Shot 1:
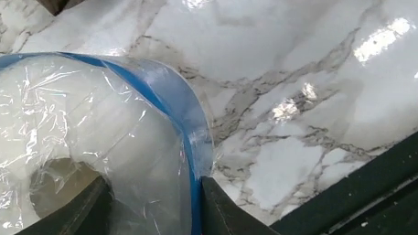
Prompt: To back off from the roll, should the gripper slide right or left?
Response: right

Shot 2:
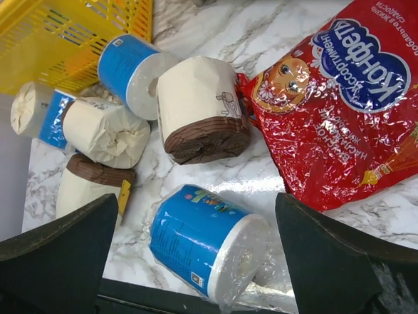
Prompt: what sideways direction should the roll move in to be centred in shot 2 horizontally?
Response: right

